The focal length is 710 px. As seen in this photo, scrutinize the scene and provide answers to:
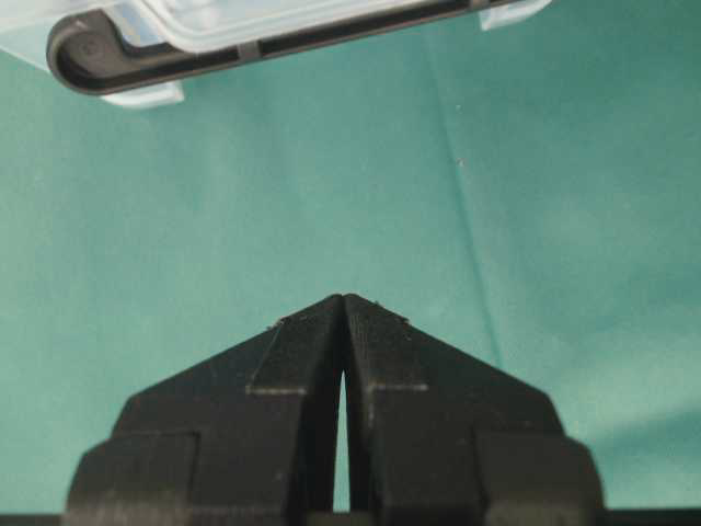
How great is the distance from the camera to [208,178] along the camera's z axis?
1.181 feet

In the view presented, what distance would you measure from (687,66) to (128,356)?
0.32 metres

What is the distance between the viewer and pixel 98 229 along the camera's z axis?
1.187 ft

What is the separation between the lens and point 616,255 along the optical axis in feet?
1.23

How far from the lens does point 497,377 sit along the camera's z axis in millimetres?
94

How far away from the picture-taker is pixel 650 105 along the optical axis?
365mm

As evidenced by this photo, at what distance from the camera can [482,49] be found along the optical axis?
0.36 meters

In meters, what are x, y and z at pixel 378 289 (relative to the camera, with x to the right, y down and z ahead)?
(0.017, 0.009, 0.371)

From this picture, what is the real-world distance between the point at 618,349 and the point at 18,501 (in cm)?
32.9

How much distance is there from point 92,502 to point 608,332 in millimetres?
352

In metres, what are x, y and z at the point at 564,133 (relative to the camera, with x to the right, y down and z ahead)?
(0.112, -0.072, 0.365)

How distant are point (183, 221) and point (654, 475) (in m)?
0.29

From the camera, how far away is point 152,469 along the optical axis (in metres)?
0.07

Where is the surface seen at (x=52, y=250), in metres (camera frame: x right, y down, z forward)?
(-0.150, -0.012, 0.363)

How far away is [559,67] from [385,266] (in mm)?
134

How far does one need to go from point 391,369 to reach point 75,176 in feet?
1.00

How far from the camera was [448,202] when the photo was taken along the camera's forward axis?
0.37 metres

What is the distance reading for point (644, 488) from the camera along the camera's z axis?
389 mm
